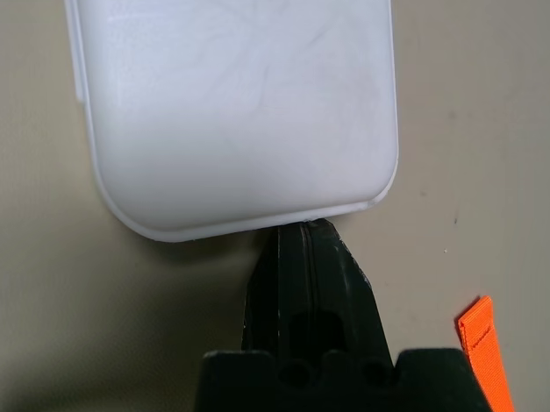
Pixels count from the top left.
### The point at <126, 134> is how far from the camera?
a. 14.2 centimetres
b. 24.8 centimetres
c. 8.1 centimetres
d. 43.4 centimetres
c

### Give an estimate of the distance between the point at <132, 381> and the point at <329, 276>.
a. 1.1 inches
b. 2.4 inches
b

